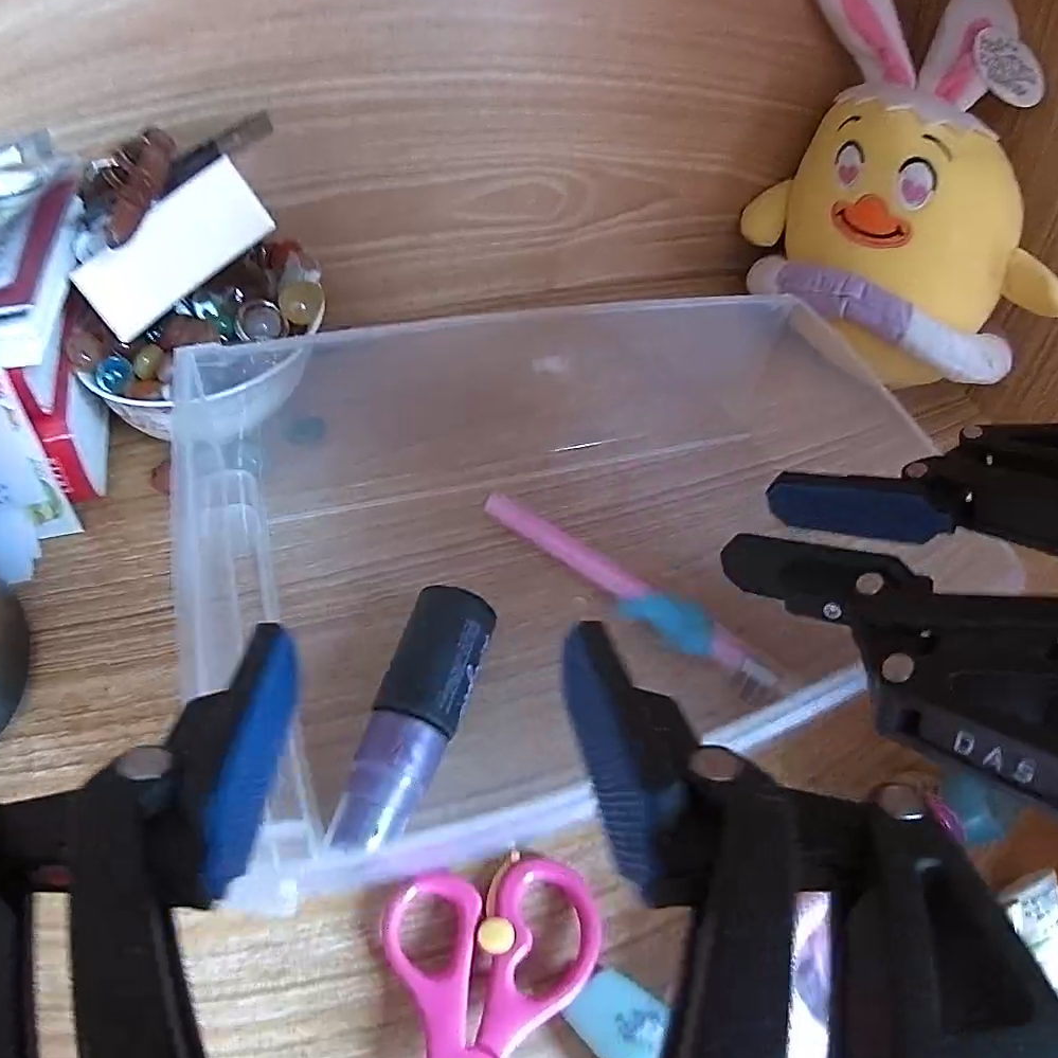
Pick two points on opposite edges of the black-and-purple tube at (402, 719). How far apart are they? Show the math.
Actual span ≈ 2.4 cm
Opposite edges: (372, 707), (450, 740)
Span in pixels = sqrt((450 - 372)^2 + (740 - 707)^2) = 85 px
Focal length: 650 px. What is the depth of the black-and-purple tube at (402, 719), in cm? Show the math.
Distance from the camera = focal length * actual span / span in pixels = 650 * 2.4 / 85 = 18.4 cm
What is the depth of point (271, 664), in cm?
10.4
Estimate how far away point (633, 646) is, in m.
0.22
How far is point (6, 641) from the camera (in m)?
0.18
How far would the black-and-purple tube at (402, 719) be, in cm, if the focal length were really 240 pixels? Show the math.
Distance from the camera = focal length * actual span / span in pixels = 240 * 2.4 / 85 = 6.8 cm
